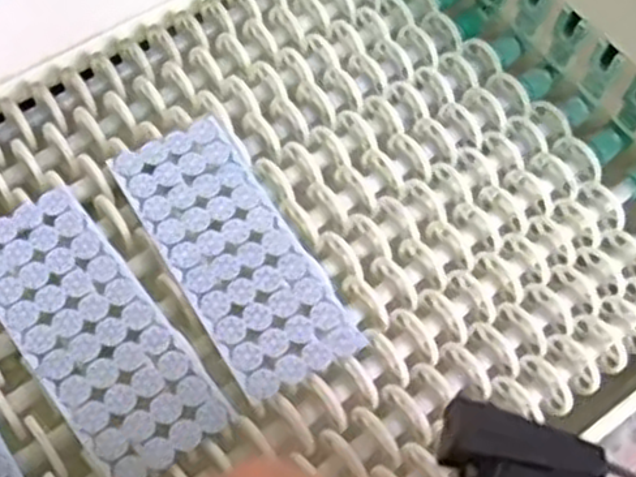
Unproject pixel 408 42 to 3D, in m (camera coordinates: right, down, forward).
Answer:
(0.068, -0.148, 0.713)

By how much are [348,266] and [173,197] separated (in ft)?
0.401

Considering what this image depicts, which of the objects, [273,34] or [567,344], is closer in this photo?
[567,344]

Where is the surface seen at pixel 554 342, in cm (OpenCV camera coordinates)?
(14.9, 6.5, 59.5)

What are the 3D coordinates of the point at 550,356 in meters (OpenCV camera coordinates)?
(0.147, 0.075, 0.597)

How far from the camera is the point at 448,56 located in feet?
2.299

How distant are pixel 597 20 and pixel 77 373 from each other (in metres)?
0.419

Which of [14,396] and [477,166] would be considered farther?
[477,166]

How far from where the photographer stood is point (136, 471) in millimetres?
515

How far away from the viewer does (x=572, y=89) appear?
0.706 metres

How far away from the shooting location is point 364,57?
695 millimetres

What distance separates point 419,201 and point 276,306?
0.133m

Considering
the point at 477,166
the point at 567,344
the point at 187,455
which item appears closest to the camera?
the point at 187,455

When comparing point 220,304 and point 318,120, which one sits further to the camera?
point 318,120

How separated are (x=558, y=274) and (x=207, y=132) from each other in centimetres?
25.3

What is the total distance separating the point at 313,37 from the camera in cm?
70.1

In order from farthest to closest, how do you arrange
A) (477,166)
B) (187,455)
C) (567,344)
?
(477,166)
(567,344)
(187,455)

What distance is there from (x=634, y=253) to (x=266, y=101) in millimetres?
274

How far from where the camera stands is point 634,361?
0.607m

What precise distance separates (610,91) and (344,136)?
7.55 inches

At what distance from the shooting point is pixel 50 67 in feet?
2.181

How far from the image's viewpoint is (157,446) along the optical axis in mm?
522

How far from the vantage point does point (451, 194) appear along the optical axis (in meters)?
0.650
